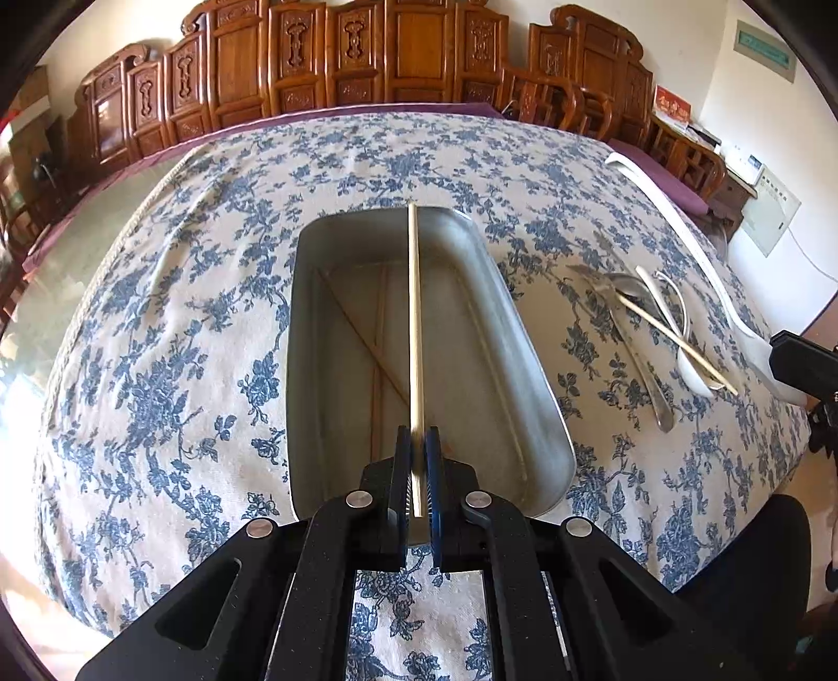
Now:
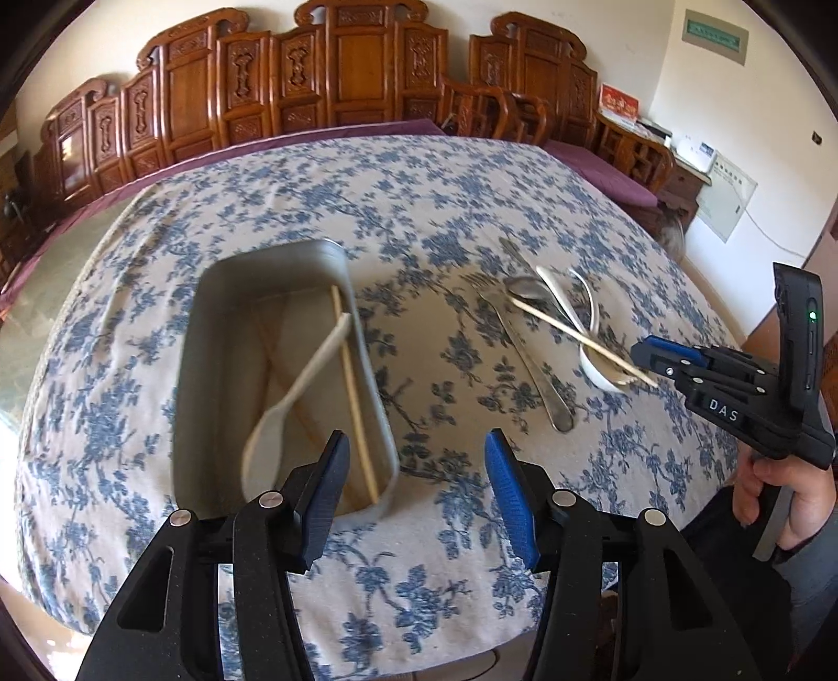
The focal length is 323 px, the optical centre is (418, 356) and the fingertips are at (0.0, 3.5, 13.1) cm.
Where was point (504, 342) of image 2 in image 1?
[614, 338]
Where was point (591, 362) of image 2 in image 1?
[690, 365]
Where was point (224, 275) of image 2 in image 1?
[327, 233]
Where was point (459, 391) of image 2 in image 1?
[582, 383]
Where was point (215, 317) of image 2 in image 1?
[312, 280]
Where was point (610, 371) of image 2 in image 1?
[702, 375]
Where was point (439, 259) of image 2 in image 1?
[544, 245]
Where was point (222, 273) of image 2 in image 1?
[326, 231]
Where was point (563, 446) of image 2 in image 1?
[665, 444]
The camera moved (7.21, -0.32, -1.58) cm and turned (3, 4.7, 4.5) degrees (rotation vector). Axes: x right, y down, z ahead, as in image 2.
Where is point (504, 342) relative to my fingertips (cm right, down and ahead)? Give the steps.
Match in image 1: (614, 338)
Lens distortion: too large to triangulate
Estimated depth: about 26.6 cm
Right of the camera: about 7.3 cm
Down from the camera: about -1.2 cm
Offset = (right, down, depth) - fingertips = (7.3, -1.2, 26.6) - (0.0, 3.5, 13.1) = (7.3, -4.7, 13.5) cm
Between the fingers? no
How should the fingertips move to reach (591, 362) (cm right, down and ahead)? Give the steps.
Match in image 1: (690, 365)
Lens distortion: too large to triangulate
Estimated depth: about 23.8 cm
Right of the camera: about 14.2 cm
Down from the camera: about 0.5 cm
Offset = (right, down, depth) - fingertips = (14.2, 0.5, 23.8) - (0.0, 3.5, 13.1) = (14.2, -3.0, 10.7) cm
Between the fingers? no
